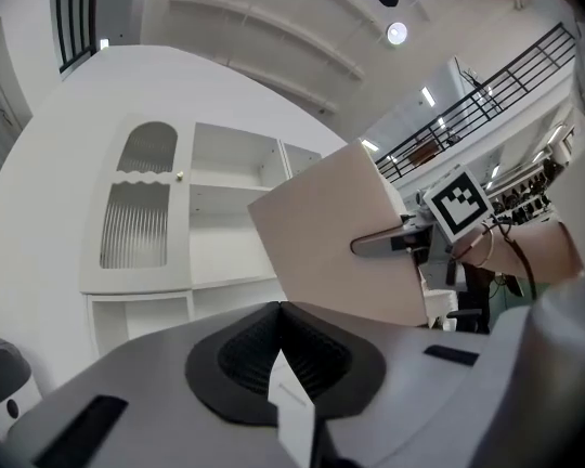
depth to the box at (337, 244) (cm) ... 25.6
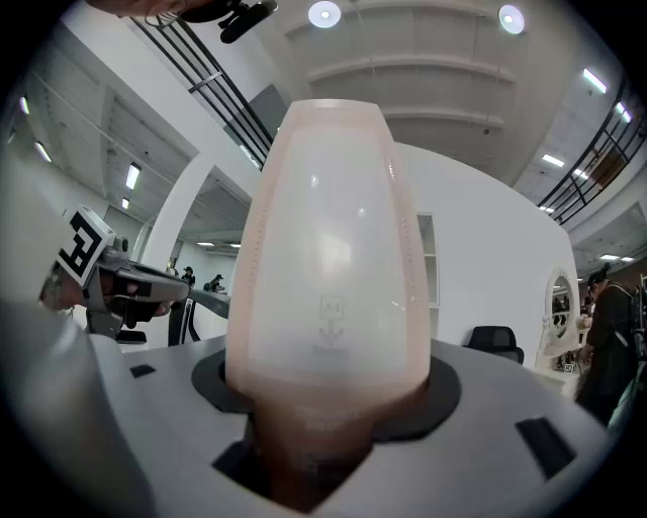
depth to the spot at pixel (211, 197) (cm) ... 198.6
